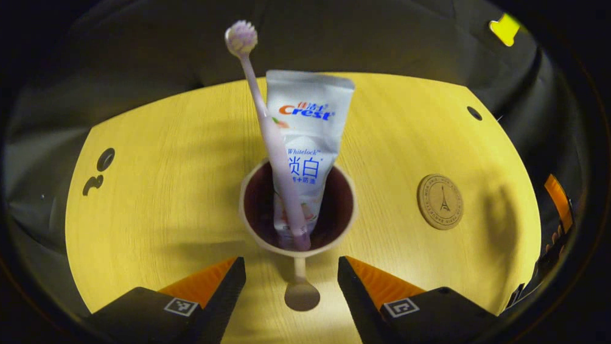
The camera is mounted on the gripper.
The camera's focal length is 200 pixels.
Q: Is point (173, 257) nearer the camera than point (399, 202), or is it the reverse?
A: Point (173, 257).
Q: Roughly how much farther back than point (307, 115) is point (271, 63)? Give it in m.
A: 0.174 m.
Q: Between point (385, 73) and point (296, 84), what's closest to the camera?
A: Point (296, 84).
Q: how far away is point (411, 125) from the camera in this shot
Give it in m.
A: 0.290 m.
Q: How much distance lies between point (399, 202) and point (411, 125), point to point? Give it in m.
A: 0.160 m.
